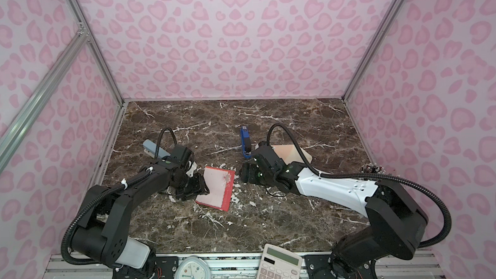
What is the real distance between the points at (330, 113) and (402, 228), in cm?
79.9
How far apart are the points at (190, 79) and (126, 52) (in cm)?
31.4
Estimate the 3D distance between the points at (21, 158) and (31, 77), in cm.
24.0
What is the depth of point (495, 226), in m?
0.61
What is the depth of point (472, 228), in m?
0.66
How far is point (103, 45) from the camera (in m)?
1.02
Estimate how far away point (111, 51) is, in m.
1.06
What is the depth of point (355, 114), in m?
1.21
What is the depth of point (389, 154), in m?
0.98
